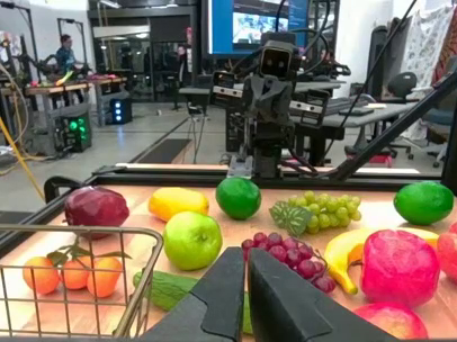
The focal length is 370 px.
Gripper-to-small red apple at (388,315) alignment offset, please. Right: 12.9 centimeters; down: 12.2 centimeters.
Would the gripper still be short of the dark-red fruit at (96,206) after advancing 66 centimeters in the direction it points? No.
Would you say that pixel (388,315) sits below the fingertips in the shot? Yes.
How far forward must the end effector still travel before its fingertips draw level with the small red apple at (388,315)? 14.1 centimeters.
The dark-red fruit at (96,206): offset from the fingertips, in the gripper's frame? Left: 17.3 centimeters; down: 12.1 centimeters; forward: 38.7 centimeters.
